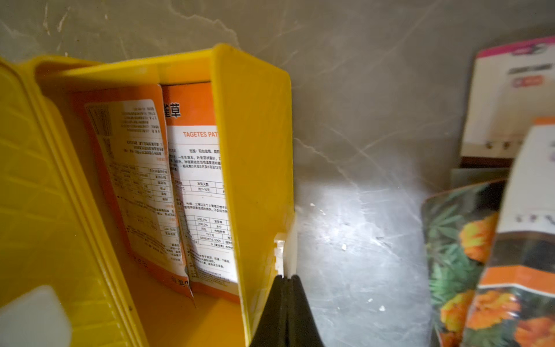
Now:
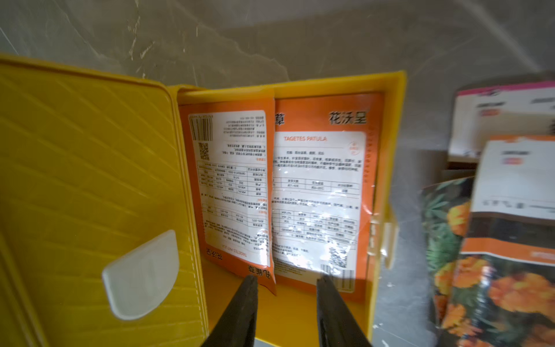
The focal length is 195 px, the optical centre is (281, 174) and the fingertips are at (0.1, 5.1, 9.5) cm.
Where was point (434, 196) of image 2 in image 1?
[443, 209]
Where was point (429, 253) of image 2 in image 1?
[433, 282]
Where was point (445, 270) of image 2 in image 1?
[454, 303]
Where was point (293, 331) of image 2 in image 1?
out of view
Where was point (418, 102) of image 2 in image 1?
[416, 73]
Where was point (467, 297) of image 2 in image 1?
[485, 339]
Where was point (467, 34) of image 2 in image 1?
out of view
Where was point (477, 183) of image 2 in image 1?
[509, 191]
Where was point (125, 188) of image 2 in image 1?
out of view
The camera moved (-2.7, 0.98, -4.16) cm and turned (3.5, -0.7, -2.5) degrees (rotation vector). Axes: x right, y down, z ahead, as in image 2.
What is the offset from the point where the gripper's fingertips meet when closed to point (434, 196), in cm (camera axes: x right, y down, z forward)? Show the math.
In image 1: (443, 209)
Lens distortion: small
Without the rotation = (443, 209) rotated by (-3.5, 0.7, 2.5) degrees = (447, 229)
Shift in y = 229 − 196 = 33 px
Pixels from centre = 229 − 174 = 55 px
Depth = (focal length × move down − pixels from centre × move ahead) / shift = (195 × 0.98 − 55 × (-4.16)) / 33 = (191.1 − (-228.8)) / 33 = 419.9 / 33 = 12.7 cm
Right of the camera = (x − centre x) × depth / focal length = (434 − 281) × 12.7 / 195 = 10.0 cm
Down from the camera = (y − centre y) × depth / focal length = (196 − 174) × 12.7 / 195 = 1.4 cm
From the fingertips = (right, down, depth) − fingertips = (10.0, 1.4, 12.7) − (0.1, 5.1, 9.5) = (9.9, -3.7, 3.2) cm
Would the fingertips close on that exact spot? no
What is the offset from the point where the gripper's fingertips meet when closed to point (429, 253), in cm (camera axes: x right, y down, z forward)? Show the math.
In image 1: (433, 282)
Lens distortion: small
Without the rotation = (433, 282) rotated by (-3.5, 0.7, 2.5) degrees = (437, 306)
Shift in y = 306 − 253 = 53 px
Pixels from centre = 306 − 174 = 132 px
Depth = (focal length × move down − pixels from centre × move ahead) / shift = (195 × 0.98 − 132 × (-4.16)) / 53 = (191.1 − (-549.12)) / 53 = 740.22 / 53 = 14.0 cm
Right of the camera ≈ 10.6 cm
Down from the camera ≈ 5.3 cm
From the fingertips = (right, down, depth) − fingertips = (10.6, 5.3, 14.0) − (0.1, 5.1, 9.5) = (10.5, 0.2, 4.5) cm
Would the fingertips close on that exact spot? no
